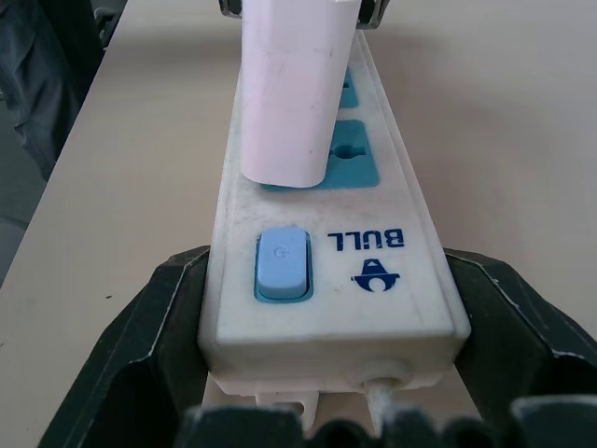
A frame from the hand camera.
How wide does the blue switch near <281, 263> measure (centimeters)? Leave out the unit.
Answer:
1.2
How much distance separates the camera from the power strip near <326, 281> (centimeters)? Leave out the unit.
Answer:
7.9
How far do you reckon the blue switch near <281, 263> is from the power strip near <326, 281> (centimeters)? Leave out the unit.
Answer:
1.1
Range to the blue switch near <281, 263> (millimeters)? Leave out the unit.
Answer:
79
